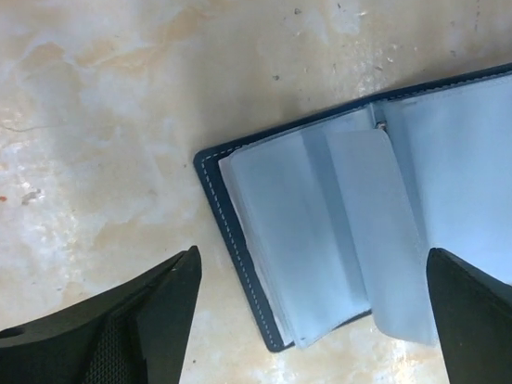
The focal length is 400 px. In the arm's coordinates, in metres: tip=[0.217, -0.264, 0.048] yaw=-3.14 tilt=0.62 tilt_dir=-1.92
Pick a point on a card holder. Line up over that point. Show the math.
Card holder: at (331, 156)
Where the gripper would land: (297, 234)
Offset right in the picture ≈ 0.014 m
Offset up in the picture ≈ 0.034 m
Picture right, in the arm's axes = (cos(yaw), sin(yaw)) = (cos(-3.14), sin(-3.14)) = (-1.000, -0.002)
Picture up, in the arm's axes = (-sin(yaw), cos(yaw)) = (0.002, -1.000)
Move = offset right · picture right + offset up · picture up = 0.014 · (-1.000, -0.002) + 0.034 · (0.002, -1.000) = (-0.014, -0.034) m
Goal = tip + move = (0.217, -0.264) + (-0.014, -0.034) = (0.203, -0.298) m
Length of the move = √((-0.014)² + (-0.034)²) = 0.037 m
Lined up before the move (within 0.02 m)? 0.037 ≥ 0.02, so no
